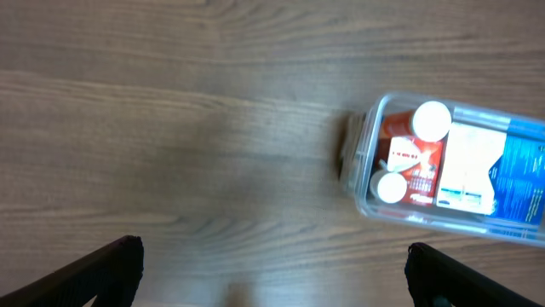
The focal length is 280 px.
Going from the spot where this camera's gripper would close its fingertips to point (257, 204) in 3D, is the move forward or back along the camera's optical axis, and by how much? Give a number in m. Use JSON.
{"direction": "forward", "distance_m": 0.277}

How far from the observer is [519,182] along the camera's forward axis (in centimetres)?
36.7

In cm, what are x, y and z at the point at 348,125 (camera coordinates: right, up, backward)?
(10.2, 3.8, -37.6)

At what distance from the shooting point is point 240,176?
0.367 metres

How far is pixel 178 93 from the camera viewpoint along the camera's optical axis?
1.157 feet

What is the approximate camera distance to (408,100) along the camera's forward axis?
282 mm

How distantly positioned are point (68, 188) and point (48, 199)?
0.029m

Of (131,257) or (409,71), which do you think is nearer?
(131,257)

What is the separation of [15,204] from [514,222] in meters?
0.650

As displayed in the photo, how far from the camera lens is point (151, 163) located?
1.166 ft

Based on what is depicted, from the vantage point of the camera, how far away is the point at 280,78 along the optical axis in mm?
363

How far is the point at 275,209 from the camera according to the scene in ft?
1.230

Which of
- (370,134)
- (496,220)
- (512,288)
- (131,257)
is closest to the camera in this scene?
(131,257)

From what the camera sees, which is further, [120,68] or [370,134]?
[120,68]

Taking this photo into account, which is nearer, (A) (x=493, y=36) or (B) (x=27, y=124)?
(B) (x=27, y=124)

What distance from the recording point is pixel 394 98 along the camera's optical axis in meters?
0.277

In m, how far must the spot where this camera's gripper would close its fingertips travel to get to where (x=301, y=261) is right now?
0.313

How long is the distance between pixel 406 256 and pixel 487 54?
1.017 ft

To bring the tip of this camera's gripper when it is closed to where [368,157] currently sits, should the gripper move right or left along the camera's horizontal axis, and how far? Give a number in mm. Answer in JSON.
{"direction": "right", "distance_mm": 97}

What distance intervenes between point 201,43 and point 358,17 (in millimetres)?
211

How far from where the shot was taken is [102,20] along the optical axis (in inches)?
13.32

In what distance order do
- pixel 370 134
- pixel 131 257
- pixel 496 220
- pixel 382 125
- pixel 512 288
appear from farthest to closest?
1. pixel 512 288
2. pixel 496 220
3. pixel 382 125
4. pixel 370 134
5. pixel 131 257

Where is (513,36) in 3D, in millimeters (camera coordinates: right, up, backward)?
(340, 167, -390)

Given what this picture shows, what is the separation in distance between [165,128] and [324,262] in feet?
0.923

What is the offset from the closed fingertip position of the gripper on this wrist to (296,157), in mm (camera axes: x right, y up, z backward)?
(32, 29, -277)

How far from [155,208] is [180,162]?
69mm

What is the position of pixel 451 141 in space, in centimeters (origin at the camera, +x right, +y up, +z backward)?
(22.5, 1.5, -34.8)
